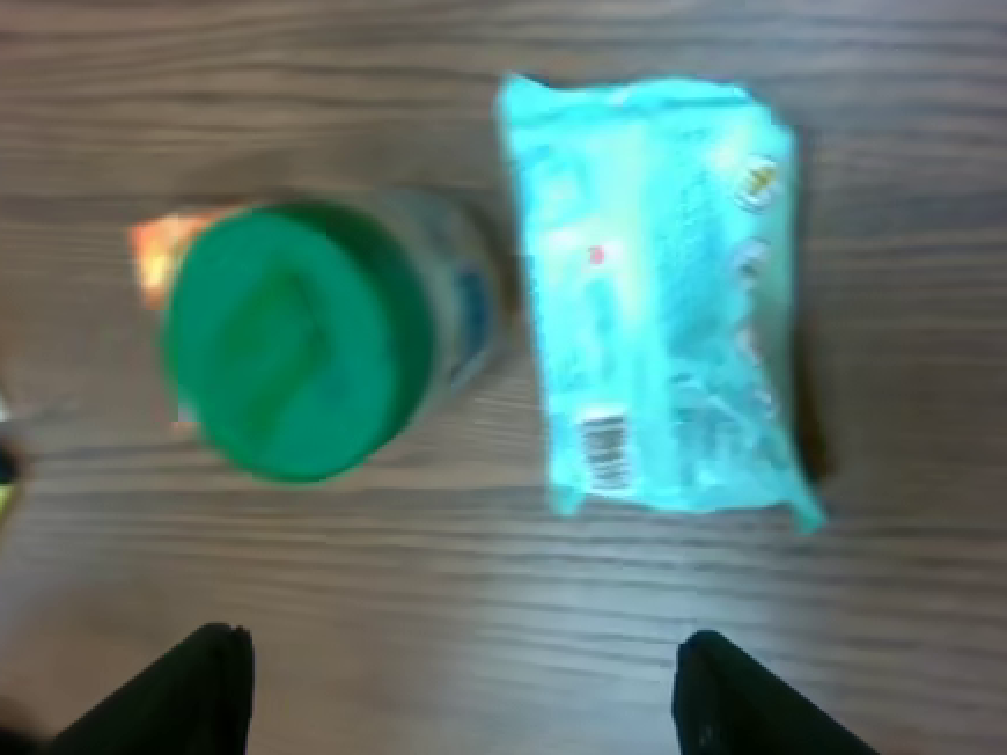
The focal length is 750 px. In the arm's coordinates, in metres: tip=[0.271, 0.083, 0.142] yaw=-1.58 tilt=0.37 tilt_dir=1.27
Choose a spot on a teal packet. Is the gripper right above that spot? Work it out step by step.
Teal packet: pixel (663, 302)
Spot straight below the gripper: (627, 387)
Offset right in the picture ≈ 0.007 m
Offset up in the picture ≈ 0.024 m
Picture right, in the arm's axes = (cos(yaw), sin(yaw)) = (cos(-1.58), sin(-1.58)) = (-0.009, -1.000)
Picture up, in the arm's axes = (-sin(yaw), cos(yaw)) = (1.000, -0.009)
Move = offset right · picture right + offset up · picture up = 0.007 · (-0.009, -1.000) + 0.024 · (1.000, -0.009) = (0.024, -0.007) m
Target = tip + move = (0.271, 0.083) + (0.024, -0.007) = (0.295, 0.076) m
Distance to move = √(0.024² + (-0.007)²) = 0.025 m
Lined up (within 0.02 m)? 0.025 ≥ 0.02, so no
